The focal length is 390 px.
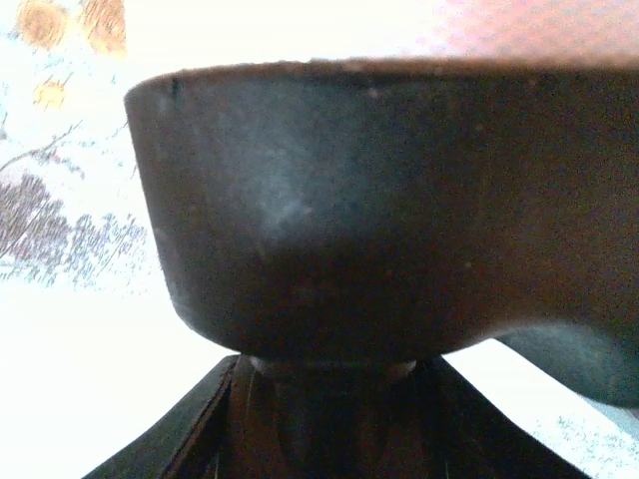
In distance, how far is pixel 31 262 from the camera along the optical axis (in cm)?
24.3

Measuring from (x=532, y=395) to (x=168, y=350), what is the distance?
25.7 centimetres

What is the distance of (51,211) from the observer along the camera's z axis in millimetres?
237

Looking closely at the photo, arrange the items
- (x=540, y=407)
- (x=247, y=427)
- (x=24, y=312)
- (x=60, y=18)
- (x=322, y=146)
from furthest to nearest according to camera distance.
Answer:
(x=540, y=407) → (x=24, y=312) → (x=60, y=18) → (x=247, y=427) → (x=322, y=146)

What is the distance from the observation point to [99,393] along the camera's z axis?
26.1 centimetres

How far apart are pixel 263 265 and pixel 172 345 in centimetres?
23.2

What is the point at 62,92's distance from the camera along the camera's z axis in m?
0.225

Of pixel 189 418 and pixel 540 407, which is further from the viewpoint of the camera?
pixel 540 407

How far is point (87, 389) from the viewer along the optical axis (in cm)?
26.0

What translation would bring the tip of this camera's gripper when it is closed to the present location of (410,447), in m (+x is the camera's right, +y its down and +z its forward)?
(0.014, 0.005, -0.026)

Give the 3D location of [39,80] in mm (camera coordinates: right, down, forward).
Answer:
(-163, -94, 223)

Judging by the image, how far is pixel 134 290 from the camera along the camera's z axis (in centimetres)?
24.9

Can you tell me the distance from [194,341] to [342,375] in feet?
0.722

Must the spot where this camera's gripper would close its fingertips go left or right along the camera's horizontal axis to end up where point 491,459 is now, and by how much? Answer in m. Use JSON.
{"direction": "right", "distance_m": 0.021}

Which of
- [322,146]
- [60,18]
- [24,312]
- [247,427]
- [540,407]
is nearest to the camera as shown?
[322,146]

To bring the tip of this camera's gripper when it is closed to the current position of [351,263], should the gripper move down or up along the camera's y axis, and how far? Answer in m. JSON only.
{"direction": "up", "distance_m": 0.029}

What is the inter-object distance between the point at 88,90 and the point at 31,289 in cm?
13.1

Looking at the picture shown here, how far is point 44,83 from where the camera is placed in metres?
0.223

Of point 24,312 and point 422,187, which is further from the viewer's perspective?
point 24,312

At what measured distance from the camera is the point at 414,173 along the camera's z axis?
47mm

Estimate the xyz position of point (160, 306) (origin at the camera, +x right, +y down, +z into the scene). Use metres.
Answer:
(-0.104, 0.041, 0.252)

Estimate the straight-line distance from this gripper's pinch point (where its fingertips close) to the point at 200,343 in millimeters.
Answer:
185

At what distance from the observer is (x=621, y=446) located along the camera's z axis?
287mm

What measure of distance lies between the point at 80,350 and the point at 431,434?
0.258 m

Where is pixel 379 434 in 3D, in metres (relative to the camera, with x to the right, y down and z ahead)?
(0.010, 0.034, 0.068)

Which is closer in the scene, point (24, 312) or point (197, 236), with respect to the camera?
point (197, 236)

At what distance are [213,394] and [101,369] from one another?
234mm
